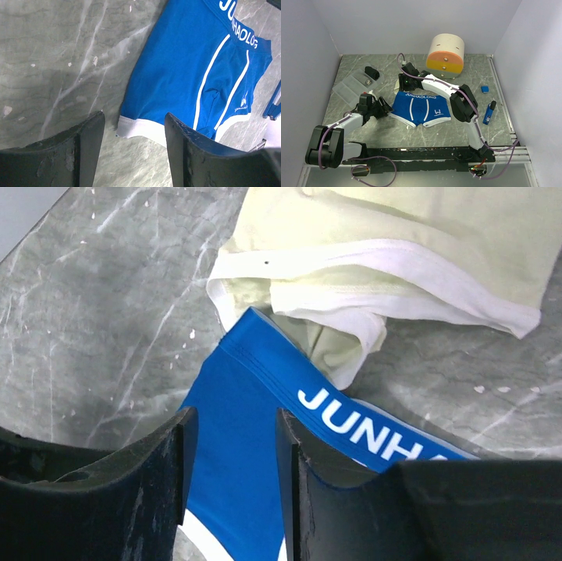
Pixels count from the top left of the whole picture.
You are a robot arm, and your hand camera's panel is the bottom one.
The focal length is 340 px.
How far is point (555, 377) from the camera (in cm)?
16.6
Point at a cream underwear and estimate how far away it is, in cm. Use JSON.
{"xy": [396, 242], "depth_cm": 14.3}
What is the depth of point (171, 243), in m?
0.221
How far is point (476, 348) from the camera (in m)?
0.175
